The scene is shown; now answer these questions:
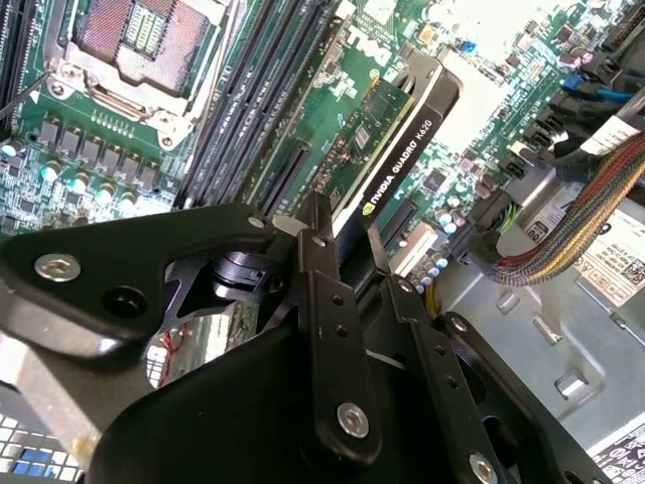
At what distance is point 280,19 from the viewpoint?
0.635 ft

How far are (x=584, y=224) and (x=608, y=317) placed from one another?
4.6 centimetres

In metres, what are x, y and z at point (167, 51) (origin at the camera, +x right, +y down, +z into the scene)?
(-0.076, -0.093, 0.195)

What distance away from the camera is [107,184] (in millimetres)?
229

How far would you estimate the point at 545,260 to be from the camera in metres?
0.197

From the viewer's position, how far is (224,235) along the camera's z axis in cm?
9.8

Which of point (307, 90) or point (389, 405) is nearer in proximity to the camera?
point (389, 405)

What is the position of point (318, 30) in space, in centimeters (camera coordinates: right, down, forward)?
(-0.1, -10.5, 19.8)

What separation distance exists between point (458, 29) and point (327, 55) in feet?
0.234

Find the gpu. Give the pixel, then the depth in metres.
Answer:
[408,151], 0.127 metres

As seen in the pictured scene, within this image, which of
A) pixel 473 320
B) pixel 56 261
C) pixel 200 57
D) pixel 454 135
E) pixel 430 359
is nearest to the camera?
pixel 56 261

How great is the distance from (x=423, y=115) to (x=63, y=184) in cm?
20.7

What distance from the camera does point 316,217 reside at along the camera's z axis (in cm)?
12.9

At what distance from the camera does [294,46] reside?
201 millimetres

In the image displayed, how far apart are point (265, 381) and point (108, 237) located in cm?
4.1

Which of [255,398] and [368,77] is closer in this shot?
[255,398]

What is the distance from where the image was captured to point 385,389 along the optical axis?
3.22 inches

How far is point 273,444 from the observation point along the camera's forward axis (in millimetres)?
61
